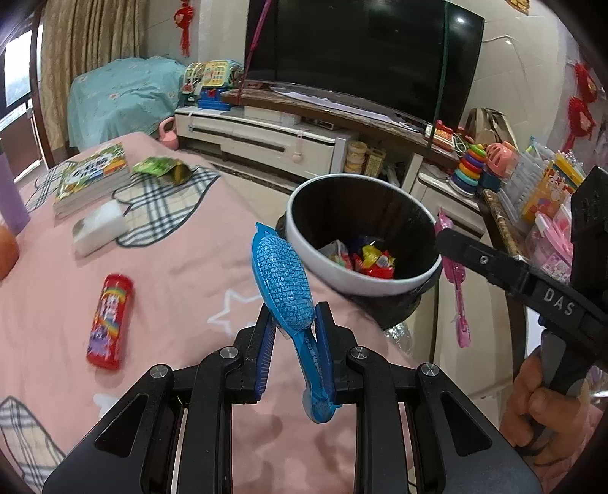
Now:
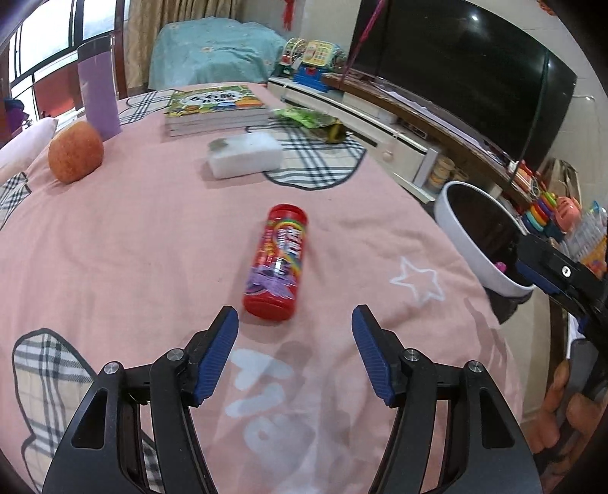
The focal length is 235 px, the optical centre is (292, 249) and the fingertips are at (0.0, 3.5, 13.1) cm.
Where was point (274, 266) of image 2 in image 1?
[97, 331]
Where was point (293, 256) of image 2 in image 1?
[109, 320]
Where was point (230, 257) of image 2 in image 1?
[89, 324]
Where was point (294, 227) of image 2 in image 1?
[113, 294]
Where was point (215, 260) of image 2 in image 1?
[81, 328]
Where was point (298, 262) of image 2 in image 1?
[115, 323]
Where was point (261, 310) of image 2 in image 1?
[99, 364]
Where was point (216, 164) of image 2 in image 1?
[76, 246]
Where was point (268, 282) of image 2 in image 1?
[93, 344]
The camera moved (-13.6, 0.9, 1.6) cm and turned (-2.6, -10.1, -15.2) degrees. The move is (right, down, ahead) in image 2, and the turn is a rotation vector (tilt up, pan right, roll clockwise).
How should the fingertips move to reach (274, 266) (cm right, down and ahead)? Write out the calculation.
In image 1: (97, 331)
Lens distortion: too large to triangulate
Depth by eye ≈ 14.9 cm
Right of the camera = (x - centre x) · depth / focal length = (274 - 292) · 14.9 / 235 = -1.1 cm
Down from the camera = (y - centre y) · depth / focal length = (266 - 249) · 14.9 / 235 = 1.1 cm
Offset = (right, down, depth) - fingertips = (-1.1, 1.1, 14.9) - (0.0, 3.5, 13.1) = (-1.1, -2.4, 1.8) cm
Would closing now pinch that exact spot? no
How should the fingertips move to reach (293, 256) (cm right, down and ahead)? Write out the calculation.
In image 1: (109, 320)
Lens distortion: too large to triangulate
Depth by eye ≈ 15.7 cm
Right of the camera = (x - centre x) · depth / focal length = (293 - 292) · 15.7 / 235 = 0.1 cm
Down from the camera = (y - centre y) · depth / focal length = (256 - 249) · 15.7 / 235 = 0.5 cm
Offset = (right, down, depth) - fingertips = (0.1, 0.5, 15.7) - (0.0, 3.5, 13.1) = (0.1, -3.0, 2.6) cm
Would closing now pinch that exact spot? no
